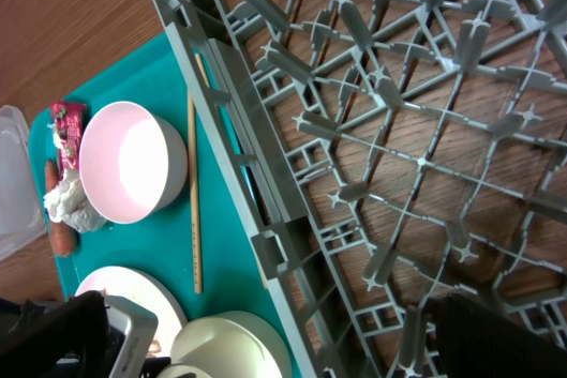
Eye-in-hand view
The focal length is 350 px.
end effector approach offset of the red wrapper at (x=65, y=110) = 32.2 centimetres
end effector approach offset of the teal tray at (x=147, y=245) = 25.4 centimetres
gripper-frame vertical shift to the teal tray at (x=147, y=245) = Down: 15.4 centimetres
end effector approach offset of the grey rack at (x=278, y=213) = 14.7 centimetres
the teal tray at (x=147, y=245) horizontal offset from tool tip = Left: 14.1 centimetres
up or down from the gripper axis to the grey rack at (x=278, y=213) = Down
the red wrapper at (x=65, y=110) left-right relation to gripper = Left
